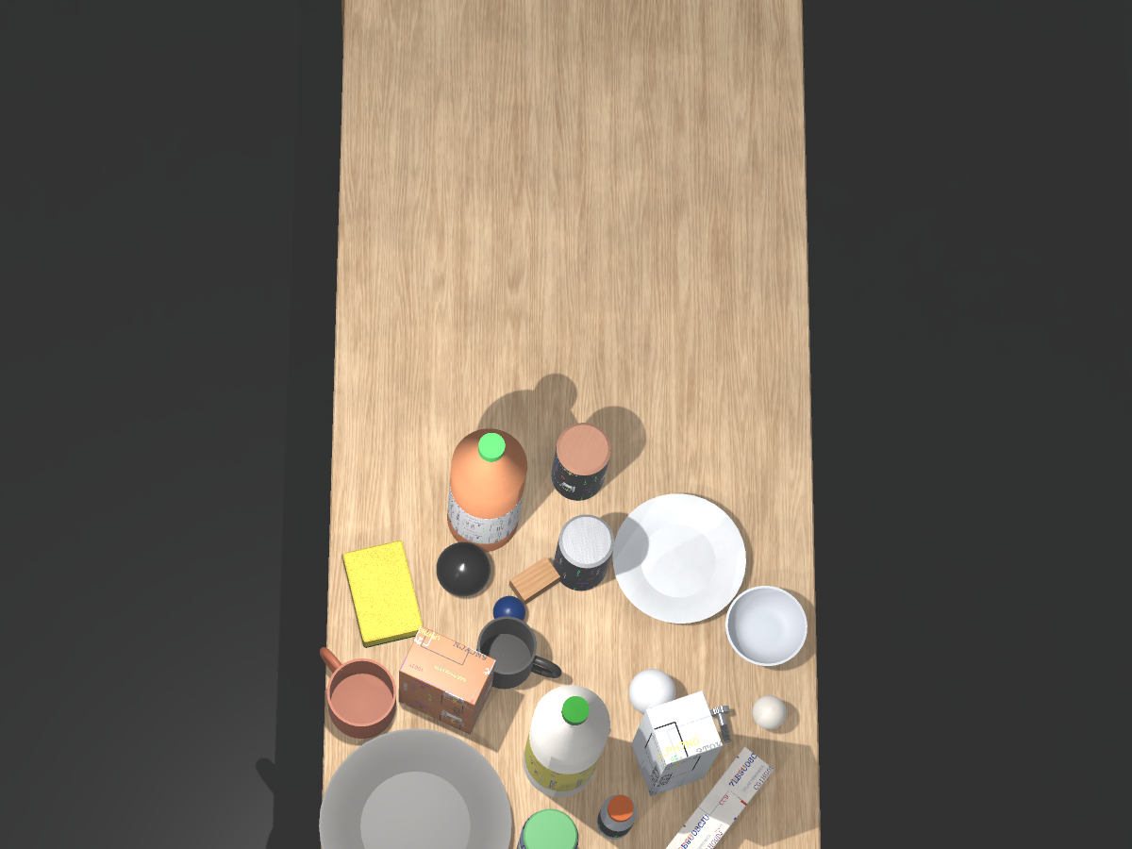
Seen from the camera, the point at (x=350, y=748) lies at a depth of 3.5 metres.
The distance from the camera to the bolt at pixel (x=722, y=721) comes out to 3.5 metres.
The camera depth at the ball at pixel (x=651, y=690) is 3.5 metres.
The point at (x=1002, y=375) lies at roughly 4.7 metres from the camera.
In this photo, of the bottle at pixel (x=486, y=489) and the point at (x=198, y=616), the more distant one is the point at (x=198, y=616).
